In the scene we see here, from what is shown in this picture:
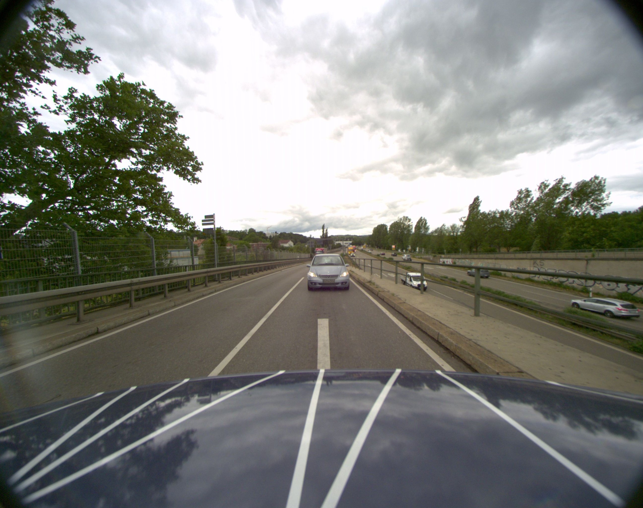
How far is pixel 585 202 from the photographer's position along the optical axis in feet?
156

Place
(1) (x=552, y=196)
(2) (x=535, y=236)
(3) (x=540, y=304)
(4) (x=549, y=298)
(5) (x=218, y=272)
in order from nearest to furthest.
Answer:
(5) (x=218, y=272), (3) (x=540, y=304), (4) (x=549, y=298), (1) (x=552, y=196), (2) (x=535, y=236)

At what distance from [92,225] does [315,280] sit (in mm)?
9481

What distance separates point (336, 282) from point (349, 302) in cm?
178

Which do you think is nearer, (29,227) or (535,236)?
(29,227)

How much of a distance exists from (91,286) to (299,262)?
36.3 metres

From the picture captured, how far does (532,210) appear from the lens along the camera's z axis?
5094cm

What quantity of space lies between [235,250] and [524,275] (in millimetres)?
47339

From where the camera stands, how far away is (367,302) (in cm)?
775

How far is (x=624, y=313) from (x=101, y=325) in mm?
33747

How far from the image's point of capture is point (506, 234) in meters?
53.5

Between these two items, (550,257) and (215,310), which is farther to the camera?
(550,257)

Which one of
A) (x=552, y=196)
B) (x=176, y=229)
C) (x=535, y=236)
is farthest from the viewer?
(x=535, y=236)

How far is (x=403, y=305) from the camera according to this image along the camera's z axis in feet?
21.1

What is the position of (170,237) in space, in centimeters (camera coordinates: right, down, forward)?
(-896, -112, 1329)

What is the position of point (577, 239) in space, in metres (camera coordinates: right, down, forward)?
(43.12, -2.81, 38.28)

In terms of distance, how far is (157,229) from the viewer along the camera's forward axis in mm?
11509

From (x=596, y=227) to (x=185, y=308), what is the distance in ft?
192

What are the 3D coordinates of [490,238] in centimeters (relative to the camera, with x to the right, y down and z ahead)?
(4121, -437, 5543)

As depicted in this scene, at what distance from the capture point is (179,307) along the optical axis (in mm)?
7267

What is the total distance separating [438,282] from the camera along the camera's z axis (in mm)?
37807

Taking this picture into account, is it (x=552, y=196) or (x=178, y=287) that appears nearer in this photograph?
(x=178, y=287)

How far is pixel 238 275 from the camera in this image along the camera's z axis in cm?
1553
